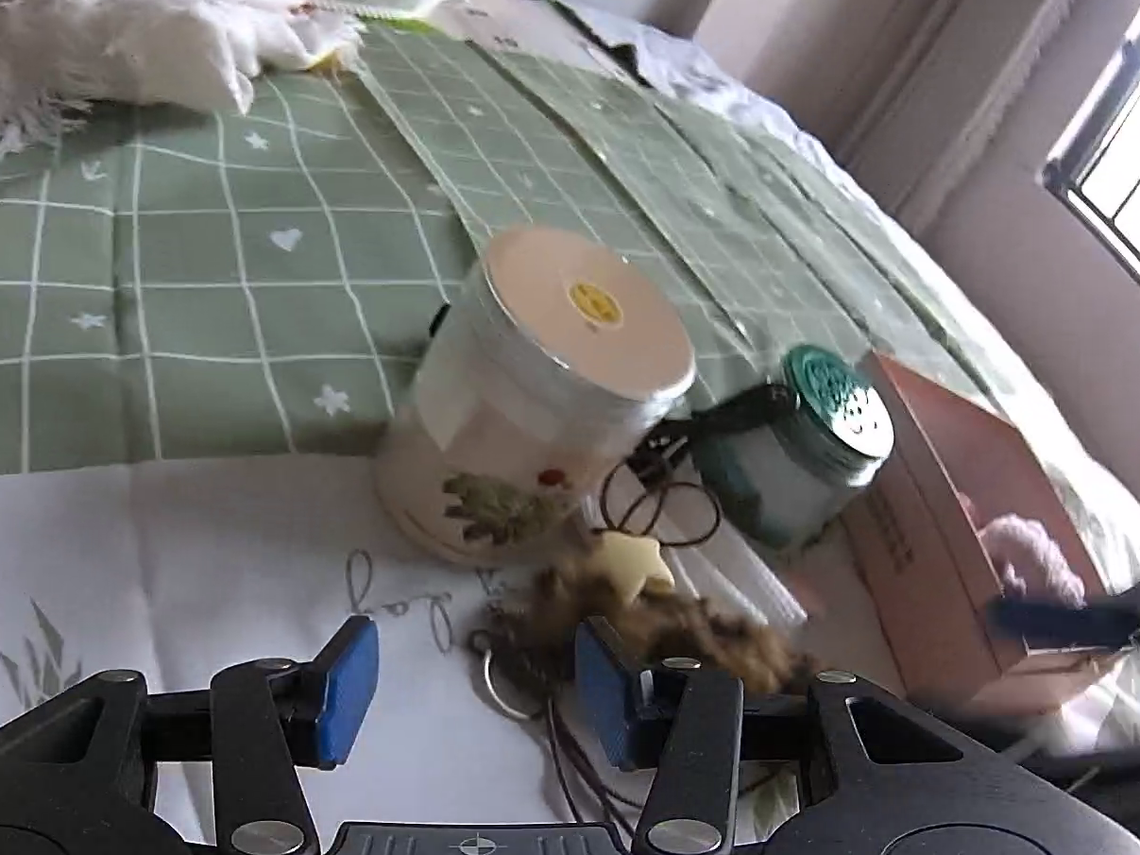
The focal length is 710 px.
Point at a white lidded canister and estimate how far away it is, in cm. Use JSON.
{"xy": [539, 397], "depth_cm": 19.1}
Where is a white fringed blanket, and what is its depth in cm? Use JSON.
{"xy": [29, 38], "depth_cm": 26.5}
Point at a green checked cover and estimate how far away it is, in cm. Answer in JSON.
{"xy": [95, 265], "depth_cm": 26.3}
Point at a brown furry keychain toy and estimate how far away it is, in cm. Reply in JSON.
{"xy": [700, 633], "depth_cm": 21.5}
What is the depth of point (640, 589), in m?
0.224
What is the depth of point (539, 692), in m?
0.219
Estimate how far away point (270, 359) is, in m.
0.269
